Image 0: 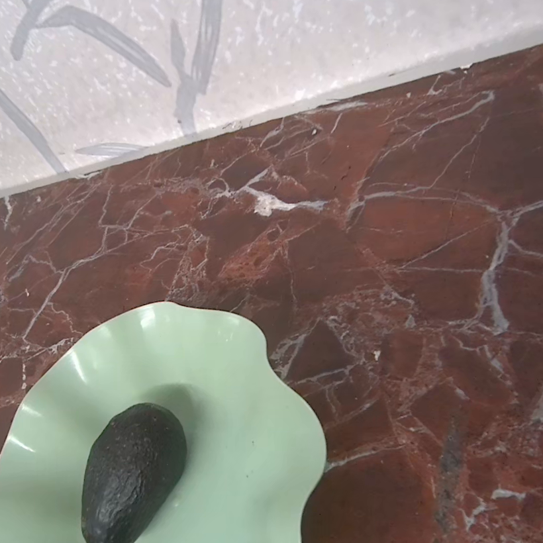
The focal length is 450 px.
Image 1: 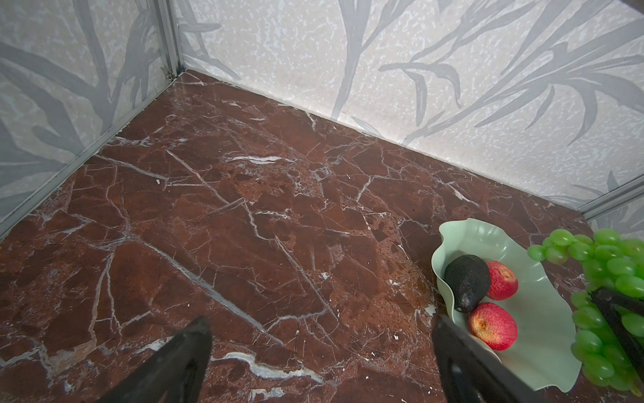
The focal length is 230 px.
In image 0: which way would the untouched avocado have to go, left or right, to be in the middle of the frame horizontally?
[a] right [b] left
[a] right
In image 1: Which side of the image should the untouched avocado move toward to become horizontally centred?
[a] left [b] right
[a] left
